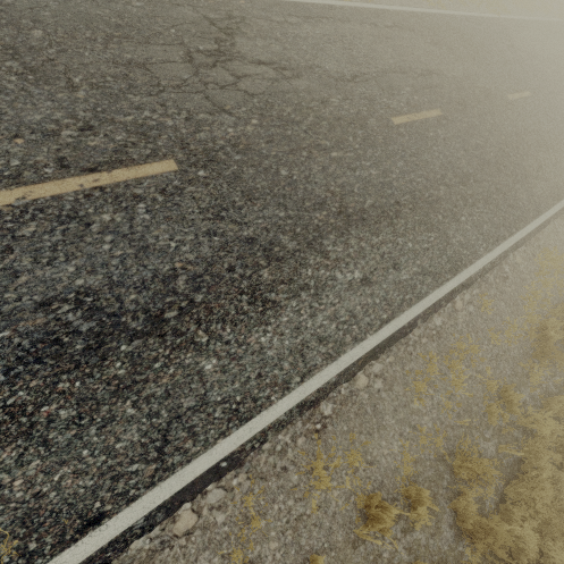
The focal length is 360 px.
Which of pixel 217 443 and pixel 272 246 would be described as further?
pixel 272 246

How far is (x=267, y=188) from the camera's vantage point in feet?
19.1

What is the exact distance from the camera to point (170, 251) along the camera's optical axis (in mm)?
4747

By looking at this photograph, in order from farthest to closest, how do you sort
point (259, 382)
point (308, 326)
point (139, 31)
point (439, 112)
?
point (439, 112) → point (139, 31) → point (308, 326) → point (259, 382)

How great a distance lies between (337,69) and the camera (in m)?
8.03

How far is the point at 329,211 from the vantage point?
620 centimetres

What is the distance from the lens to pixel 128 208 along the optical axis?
15.6 feet

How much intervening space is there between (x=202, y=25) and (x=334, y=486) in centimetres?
789

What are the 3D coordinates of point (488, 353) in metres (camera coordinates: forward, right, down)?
(6.80, 4.01, 1.40)

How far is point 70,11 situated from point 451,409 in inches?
337

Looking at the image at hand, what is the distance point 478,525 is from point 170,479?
172 inches

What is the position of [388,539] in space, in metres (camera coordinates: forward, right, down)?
(4.58, 1.42, 3.44)

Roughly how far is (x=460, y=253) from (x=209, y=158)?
523 centimetres

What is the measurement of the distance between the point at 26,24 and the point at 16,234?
3312mm

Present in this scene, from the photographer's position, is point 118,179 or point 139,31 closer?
point 118,179

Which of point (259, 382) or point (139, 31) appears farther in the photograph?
point (139, 31)

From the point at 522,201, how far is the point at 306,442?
8635mm

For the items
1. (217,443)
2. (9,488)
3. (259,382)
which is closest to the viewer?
(9,488)

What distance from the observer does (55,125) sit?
4.83 m

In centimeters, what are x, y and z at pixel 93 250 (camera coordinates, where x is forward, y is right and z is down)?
(436, -219, -35)

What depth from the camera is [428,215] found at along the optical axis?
736cm

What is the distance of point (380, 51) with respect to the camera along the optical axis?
9.18 metres

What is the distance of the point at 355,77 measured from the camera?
819 centimetres
